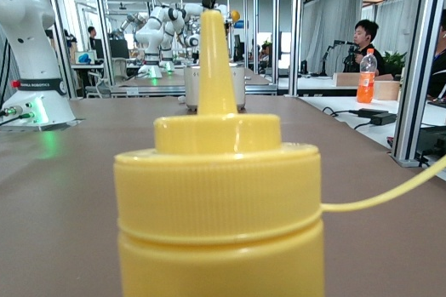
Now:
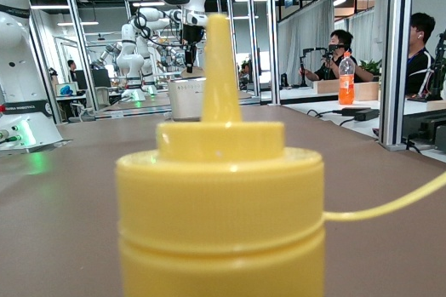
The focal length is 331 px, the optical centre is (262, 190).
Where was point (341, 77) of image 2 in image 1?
[362, 74]
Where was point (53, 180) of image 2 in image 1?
[61, 168]
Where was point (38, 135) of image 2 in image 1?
[51, 114]
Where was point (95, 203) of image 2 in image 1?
[100, 200]
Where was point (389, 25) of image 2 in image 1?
[415, 37]
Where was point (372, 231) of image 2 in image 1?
[371, 265]
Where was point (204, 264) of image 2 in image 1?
moved
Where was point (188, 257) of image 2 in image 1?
moved
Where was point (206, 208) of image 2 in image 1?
moved
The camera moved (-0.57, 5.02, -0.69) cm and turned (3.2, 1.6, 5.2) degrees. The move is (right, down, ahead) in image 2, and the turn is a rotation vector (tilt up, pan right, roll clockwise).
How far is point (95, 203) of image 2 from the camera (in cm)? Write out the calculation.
Match in image 1: (100, 200)
Lens distortion: small
Corrected for the turn = (100, 200) rotated by (-3.2, -1.6, -5.2) degrees = (90, 234)
Disparity in y = 234 - 203 = 31 px
Pixels from centre = 234 - 190 = 44 px
Depth = (focal length * move down - pixels from centre * move ahead) / disparity = (331 * 5.02 - 44 * (-0.69)) / 31 = (1661.62 - (-30.36)) / 31 = 1691.98 / 31 = 54.6 cm
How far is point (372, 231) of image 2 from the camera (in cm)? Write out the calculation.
Match in image 1: (371, 265)
Lens distortion: small
Corrected for the turn = (371, 265) rotated by (-3.2, -1.6, -5.2) degrees = (369, 274)
Disparity in y = 274 - 231 = 43 px
Pixels from centre = 274 - 190 = 84 px
Depth = (focal length * move down - pixels from centre * move ahead) / disparity = (331 * 5.02 - 84 * (-0.69)) / 43 = (1661.62 - (-57.96)) / 43 = 1719.58 / 43 = 40.0 cm
